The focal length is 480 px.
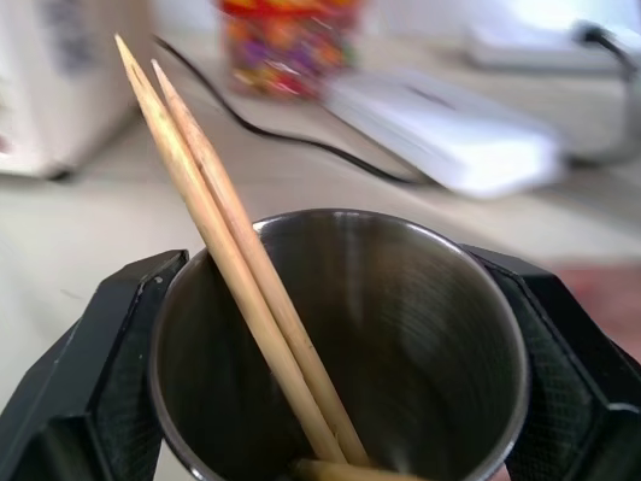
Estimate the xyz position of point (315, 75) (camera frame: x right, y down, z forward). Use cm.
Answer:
(-0.5, -14.6, 41.9)

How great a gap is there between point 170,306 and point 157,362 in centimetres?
1.0

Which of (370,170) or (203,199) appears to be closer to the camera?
(203,199)

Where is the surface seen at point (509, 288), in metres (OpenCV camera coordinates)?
(0.028, 0.007, 0.073)

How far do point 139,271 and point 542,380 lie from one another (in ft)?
0.205

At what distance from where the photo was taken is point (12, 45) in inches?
9.21

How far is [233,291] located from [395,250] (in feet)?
0.100

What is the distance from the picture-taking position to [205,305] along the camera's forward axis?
0.264 ft

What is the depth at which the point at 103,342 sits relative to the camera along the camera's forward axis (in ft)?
0.200

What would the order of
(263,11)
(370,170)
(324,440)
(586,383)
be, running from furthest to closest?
(263,11), (370,170), (324,440), (586,383)

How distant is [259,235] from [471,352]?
0.042 metres

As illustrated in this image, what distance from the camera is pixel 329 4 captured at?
0.394 metres

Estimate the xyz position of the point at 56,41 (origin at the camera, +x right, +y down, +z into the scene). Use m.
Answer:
(-0.151, -0.114, 0.261)

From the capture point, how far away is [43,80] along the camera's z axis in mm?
255

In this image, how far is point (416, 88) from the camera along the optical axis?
0.385 meters

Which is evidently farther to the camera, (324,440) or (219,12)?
(219,12)

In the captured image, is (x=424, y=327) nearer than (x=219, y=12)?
Yes

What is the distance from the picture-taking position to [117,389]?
5.9 cm

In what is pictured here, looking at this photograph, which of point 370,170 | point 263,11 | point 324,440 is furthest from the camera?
point 263,11

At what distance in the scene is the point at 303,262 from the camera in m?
0.093

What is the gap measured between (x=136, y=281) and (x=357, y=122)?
0.333 m

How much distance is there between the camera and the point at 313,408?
8.0 centimetres
